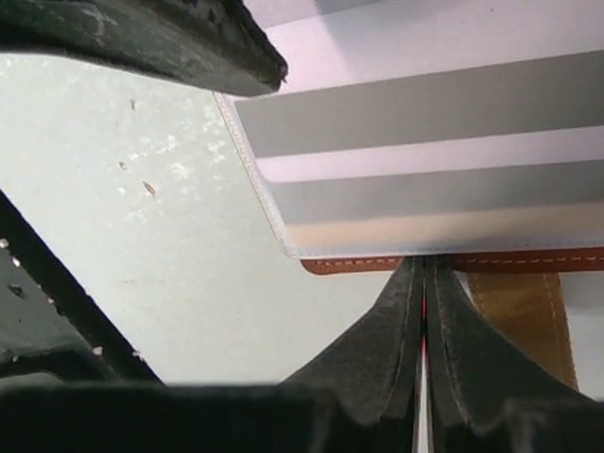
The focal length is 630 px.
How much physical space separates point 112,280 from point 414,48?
138 millimetres

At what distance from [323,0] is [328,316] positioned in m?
0.094

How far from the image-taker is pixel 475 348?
8.8 centimetres

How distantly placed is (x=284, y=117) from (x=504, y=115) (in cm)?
4.5

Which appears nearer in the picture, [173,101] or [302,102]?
[302,102]

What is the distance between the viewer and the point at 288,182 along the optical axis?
5.48 inches

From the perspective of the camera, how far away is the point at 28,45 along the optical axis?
8.7cm

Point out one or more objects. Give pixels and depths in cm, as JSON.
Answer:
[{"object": "snap strap", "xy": [534, 318], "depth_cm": 13.7}]

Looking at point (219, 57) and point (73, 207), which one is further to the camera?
point (73, 207)

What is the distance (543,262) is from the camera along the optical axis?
0.417ft

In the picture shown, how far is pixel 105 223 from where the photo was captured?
19.6cm

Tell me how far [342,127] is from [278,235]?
3.7cm

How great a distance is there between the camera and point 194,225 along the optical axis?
17.9 centimetres

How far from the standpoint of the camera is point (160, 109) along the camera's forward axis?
0.523 feet

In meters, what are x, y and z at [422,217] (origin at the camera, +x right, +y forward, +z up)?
(0.025, 0.130, 0.002)

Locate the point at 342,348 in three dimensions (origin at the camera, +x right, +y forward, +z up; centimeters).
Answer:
(0.6, 9.1, -1.7)

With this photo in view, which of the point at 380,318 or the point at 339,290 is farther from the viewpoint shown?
the point at 339,290

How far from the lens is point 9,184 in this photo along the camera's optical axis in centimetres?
20.4
